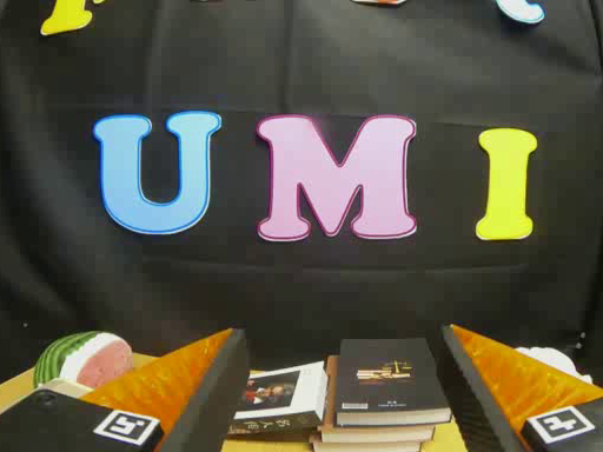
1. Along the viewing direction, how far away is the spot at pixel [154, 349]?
90.8 cm
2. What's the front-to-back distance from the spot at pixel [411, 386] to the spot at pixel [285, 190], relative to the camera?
33.5 cm
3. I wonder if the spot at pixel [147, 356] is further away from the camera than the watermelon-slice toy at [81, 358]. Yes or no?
yes
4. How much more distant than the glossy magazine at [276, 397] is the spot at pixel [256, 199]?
31.3 cm
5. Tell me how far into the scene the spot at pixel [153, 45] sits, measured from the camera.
82.5 cm
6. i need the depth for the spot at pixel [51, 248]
88.0 cm
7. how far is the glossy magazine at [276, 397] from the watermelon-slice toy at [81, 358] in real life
35.4 cm
